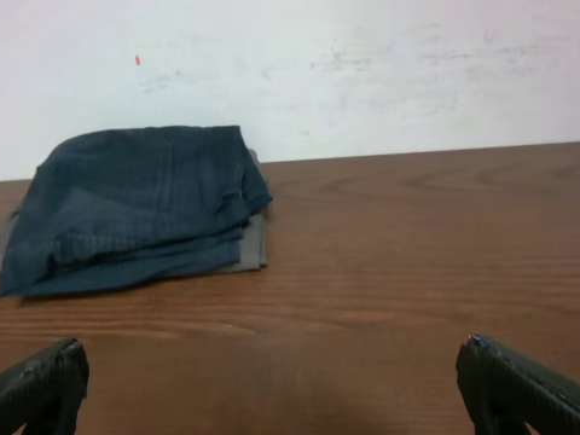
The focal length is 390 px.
The gripper's remaining advance to be level with the cloth @ [145, 195] is 33 cm.
The left/right gap between the gripper fingers and the grey garment @ [253, 260] measures 2 cm left.
To be in line with the cloth @ [145, 195], the fingertips should slide 14 cm left.
